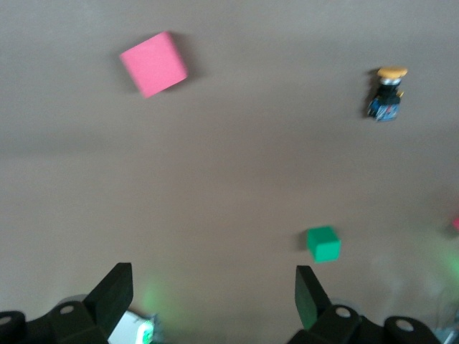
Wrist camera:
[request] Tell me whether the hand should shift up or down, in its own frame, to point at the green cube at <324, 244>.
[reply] Go down.
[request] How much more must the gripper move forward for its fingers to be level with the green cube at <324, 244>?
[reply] That'd be 37.2cm.
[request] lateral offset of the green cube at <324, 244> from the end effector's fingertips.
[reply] 19.2cm right, roughly.
